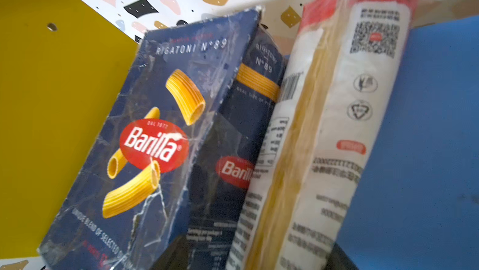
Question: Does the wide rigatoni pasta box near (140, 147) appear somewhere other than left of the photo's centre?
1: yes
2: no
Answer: 2

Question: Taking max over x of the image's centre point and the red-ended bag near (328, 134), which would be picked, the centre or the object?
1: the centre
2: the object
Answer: 2

